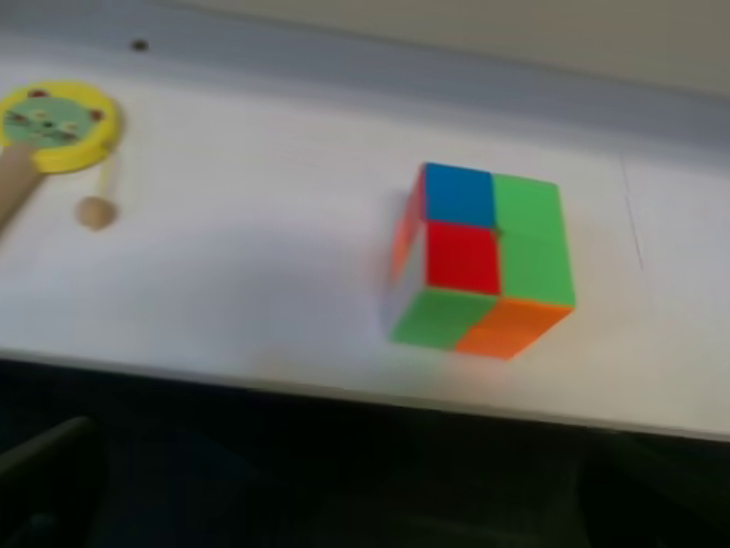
distance camera the multicoloured cube seen at [481, 261] 16.4 cm
Check which of the spot at [145, 379] and the spot at [187, 478] is farther from the camera. the spot at [187, 478]
If I'm looking through this camera, how far away is the spot at [271, 256]? 20.8 cm
Depth ordering question: the spot at [406, 162] in front of the wooden rattle drum seen at [9, 165] relative to the camera? no
Let me know the depth of the spot at [396, 67]. 27.8 cm
